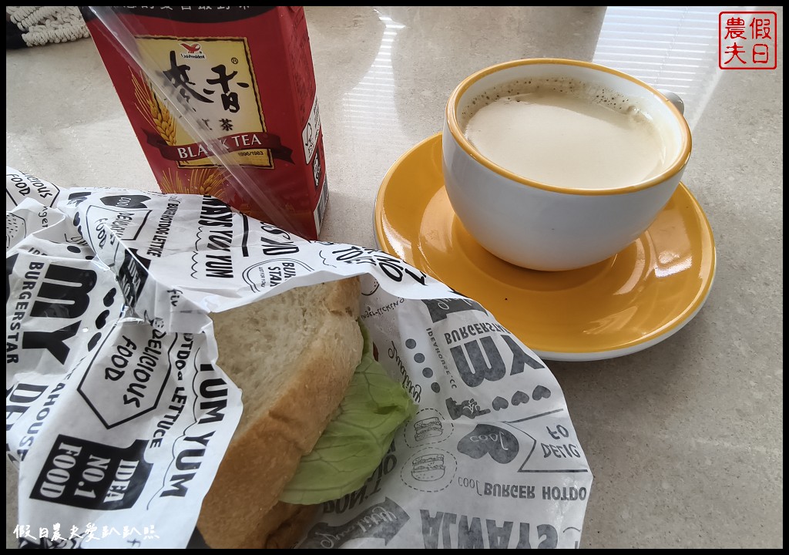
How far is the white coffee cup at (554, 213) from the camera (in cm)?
22.6
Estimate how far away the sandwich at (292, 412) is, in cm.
19.1
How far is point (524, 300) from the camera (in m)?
0.24
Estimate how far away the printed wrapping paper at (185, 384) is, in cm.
18.1
